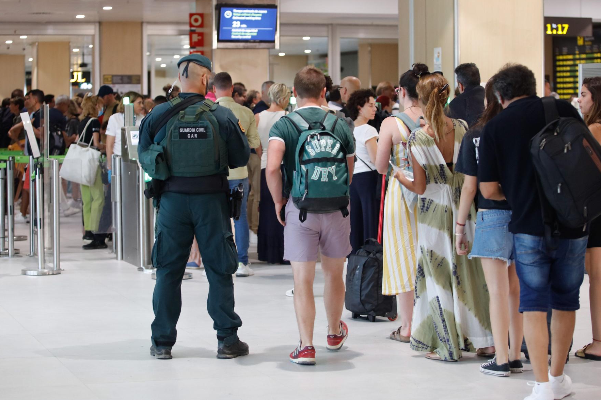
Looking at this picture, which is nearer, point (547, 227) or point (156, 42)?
point (547, 227)

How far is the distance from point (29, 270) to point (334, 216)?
3.94 meters

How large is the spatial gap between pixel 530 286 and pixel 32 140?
4940mm

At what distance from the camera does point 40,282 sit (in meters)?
6.89

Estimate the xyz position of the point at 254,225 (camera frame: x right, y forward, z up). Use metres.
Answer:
(-0.49, 8.98, -0.27)

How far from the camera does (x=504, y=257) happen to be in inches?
151

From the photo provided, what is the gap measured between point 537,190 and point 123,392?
206 cm

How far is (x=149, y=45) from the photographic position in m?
19.9

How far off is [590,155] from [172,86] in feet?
14.1

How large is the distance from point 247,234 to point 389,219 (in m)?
2.60

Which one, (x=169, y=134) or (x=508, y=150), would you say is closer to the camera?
(x=508, y=150)

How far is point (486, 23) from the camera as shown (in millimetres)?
8259

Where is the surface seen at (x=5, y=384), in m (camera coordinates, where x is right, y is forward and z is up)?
(-1.41, 4.00, -0.88)

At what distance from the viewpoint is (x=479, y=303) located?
174 inches

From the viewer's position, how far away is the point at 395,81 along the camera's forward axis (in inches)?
835

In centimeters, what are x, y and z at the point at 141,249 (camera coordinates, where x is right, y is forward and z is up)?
(-142, 749, -44)

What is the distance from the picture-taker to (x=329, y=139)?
4242mm

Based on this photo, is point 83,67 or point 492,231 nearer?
point 492,231

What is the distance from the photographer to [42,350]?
468cm

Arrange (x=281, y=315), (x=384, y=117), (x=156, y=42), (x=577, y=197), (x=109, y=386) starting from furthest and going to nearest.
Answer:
(x=156, y=42) → (x=384, y=117) → (x=281, y=315) → (x=109, y=386) → (x=577, y=197)

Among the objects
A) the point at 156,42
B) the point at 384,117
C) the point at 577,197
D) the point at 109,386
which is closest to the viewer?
the point at 577,197

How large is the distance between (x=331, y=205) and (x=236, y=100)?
223 inches

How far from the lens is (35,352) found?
462 centimetres
